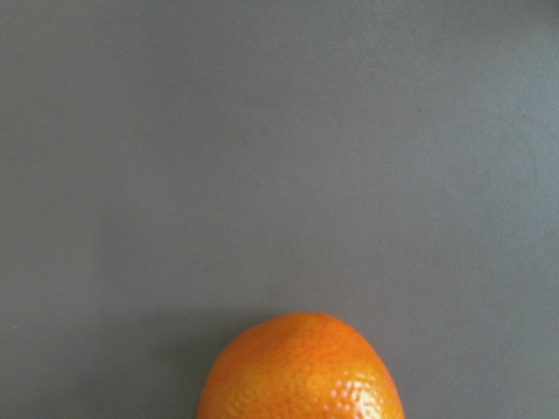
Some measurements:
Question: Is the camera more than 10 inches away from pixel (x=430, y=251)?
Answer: no

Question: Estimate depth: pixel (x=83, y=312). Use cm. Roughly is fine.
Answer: Somewhere near 17 centimeters.

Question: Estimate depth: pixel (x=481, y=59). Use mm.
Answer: Somewhere near 167 millimeters.

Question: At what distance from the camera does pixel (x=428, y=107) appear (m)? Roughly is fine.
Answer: It's about 0.17 meters away.

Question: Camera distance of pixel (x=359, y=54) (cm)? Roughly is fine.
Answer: Looks like 17 centimeters.

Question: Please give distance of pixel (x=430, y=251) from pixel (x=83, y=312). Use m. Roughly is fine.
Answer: Close to 0.15 meters.

